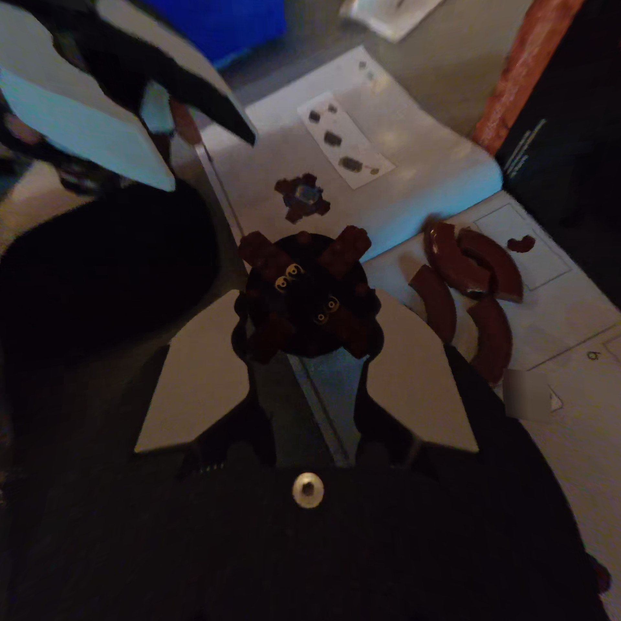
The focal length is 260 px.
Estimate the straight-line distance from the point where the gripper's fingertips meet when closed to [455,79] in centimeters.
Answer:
22.0

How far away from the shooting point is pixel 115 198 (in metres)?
0.214

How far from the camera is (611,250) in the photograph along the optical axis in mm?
131

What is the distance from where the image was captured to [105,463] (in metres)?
0.057

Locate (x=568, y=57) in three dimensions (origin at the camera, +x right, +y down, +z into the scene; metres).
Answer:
(0.113, -0.111, 0.114)

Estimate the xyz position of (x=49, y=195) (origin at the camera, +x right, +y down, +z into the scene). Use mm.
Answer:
(-251, -111, 250)

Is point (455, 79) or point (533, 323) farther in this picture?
point (455, 79)

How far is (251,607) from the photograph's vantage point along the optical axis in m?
0.037

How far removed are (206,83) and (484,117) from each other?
0.540 ft

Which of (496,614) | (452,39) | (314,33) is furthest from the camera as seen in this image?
(314,33)

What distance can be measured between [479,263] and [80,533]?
0.193 m

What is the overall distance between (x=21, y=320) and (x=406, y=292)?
10.95 inches

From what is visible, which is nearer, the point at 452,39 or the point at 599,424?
the point at 599,424

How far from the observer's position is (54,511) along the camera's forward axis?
5.0 cm

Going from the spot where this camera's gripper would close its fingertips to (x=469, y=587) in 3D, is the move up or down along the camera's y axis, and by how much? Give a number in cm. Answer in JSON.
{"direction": "down", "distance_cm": 5.1}

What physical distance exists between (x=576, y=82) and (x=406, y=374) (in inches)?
6.04

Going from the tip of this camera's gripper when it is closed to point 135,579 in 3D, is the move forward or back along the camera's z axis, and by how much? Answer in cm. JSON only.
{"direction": "back", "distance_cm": 10.4}

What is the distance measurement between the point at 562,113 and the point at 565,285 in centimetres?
8.8

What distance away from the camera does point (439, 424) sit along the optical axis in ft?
0.212

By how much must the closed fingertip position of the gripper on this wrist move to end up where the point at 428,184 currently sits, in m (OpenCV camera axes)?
(0.080, -0.073, 0.030)

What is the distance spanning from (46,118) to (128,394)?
10.1cm

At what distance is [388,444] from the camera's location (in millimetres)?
68

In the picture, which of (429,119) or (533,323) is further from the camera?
(429,119)

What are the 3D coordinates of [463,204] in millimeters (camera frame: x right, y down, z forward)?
(102, -70, 173)

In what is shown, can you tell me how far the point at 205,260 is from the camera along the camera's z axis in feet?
0.628

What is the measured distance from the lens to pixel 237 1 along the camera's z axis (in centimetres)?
22.2

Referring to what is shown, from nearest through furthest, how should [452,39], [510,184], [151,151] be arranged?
[151,151] < [510,184] < [452,39]
